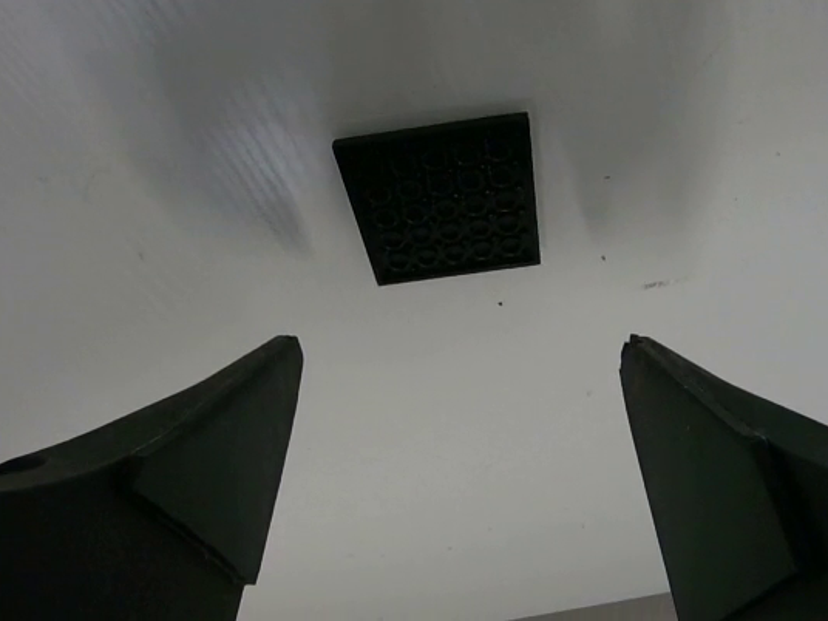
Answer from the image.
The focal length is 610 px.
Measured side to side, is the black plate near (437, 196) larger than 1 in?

yes

